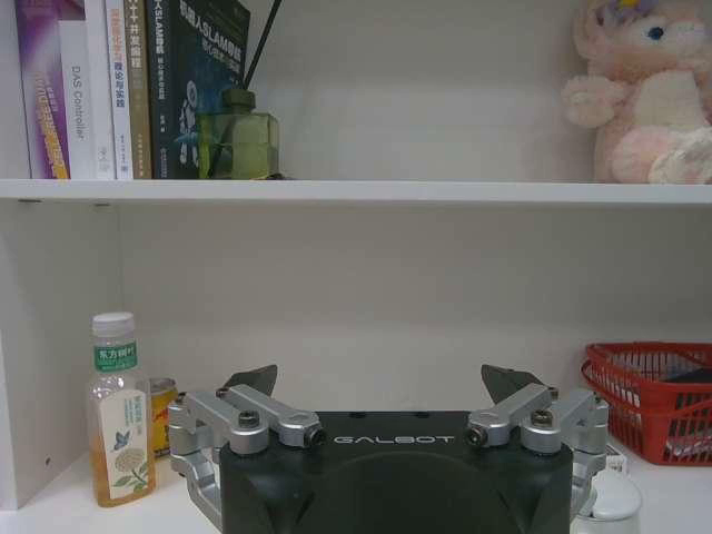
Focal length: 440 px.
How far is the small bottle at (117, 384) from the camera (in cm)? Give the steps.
Real size ≈ 20.8 cm
Edges: (113, 313), (124, 503)
Apparent size = √((124 − 113)² + (503 − 313)²) = 190 px
Depth = focal length × real size / apparent size = 440 × 20.8 / 190 = 48.2 cm
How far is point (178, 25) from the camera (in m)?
0.469
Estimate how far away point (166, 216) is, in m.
0.660
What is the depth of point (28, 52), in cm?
45.9
